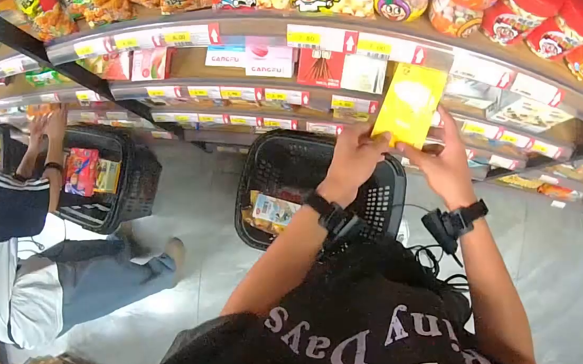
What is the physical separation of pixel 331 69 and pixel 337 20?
20.5 cm

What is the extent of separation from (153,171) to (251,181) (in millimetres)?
695

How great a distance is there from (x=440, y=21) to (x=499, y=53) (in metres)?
0.106

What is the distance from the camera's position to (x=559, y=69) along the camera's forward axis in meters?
0.358

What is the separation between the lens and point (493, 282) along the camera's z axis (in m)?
0.346

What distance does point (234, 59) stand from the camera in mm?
629

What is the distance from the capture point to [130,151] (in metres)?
1.208

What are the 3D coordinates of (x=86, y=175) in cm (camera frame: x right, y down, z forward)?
(-74.8, -5.0, 101.6)

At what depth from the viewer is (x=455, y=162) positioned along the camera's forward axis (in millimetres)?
422

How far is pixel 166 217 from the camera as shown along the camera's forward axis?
1561 millimetres

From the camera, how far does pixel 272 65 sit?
620mm

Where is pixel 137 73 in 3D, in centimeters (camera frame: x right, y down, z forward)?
(-35.9, -25.9, 66.1)

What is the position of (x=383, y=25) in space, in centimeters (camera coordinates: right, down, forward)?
(11.3, -21.4, 38.6)

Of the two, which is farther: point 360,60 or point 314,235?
point 360,60

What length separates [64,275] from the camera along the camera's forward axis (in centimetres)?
83.4

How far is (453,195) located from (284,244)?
0.239m

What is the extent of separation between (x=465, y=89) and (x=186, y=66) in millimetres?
601

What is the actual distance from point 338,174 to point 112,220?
41.72 inches

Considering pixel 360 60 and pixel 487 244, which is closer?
pixel 487 244

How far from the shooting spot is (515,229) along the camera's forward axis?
140.2 cm
